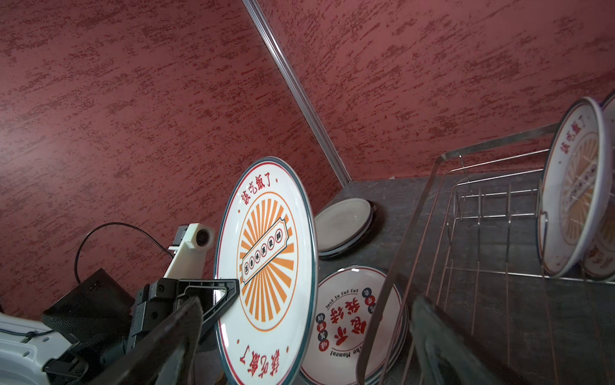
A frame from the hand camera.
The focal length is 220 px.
Prompt: Does the surface at column 288, row 251 fall at a range of less than 20 centimetres from the camera? (yes/no)
Response: Yes

Prompt: So is the surface at column 421, row 305 further from the camera than 20 centimetres, would you say? (yes/no)
Response: No

Prompt: Which lies at the greater depth: the surface at column 413, row 307 or the surface at column 269, row 45?
Response: surface at column 269, row 45

Prompt: What's the distance from my viewpoint to the surface at column 243, row 244 (centimetres)? Round it.
Response: 23

